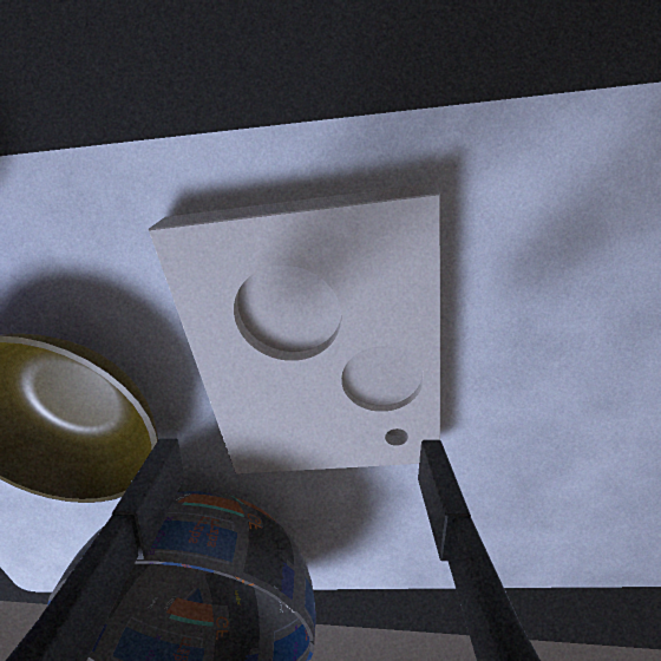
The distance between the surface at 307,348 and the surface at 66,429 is 143 mm.
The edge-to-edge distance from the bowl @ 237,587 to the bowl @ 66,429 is 9 mm.
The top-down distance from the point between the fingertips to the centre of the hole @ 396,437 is 55 mm.
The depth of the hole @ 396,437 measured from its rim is 7 mm.
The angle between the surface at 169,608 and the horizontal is 59 degrees.
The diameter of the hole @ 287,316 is 43 mm.
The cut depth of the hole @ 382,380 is 4 mm.
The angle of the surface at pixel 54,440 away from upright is 50 degrees.
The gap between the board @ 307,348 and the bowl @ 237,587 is 17 mm.
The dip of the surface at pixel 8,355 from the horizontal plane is 42 degrees.
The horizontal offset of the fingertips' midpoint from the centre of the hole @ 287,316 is 27 mm.
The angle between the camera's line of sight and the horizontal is 59 degrees.
